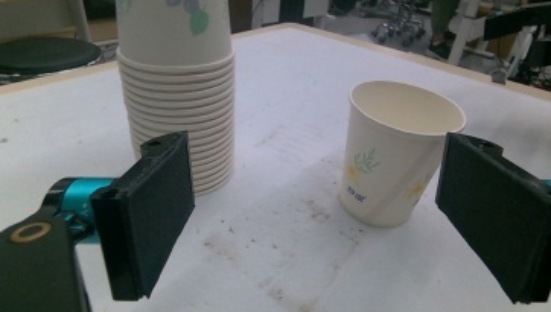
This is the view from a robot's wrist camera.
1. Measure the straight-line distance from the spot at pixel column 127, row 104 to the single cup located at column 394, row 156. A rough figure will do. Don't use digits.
Seventeen centimetres
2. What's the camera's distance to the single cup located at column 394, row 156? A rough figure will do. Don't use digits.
Nineteen centimetres
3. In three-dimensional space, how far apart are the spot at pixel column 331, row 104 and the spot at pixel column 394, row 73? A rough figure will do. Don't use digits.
Sixteen centimetres
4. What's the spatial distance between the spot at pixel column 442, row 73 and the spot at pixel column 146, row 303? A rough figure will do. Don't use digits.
Fifty-one centimetres
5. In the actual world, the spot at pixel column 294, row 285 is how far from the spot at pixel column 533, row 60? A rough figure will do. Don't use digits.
Thirty-four centimetres
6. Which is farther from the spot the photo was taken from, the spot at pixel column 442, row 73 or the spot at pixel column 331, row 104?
The spot at pixel column 442, row 73
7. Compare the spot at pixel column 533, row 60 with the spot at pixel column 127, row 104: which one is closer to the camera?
The spot at pixel column 127, row 104
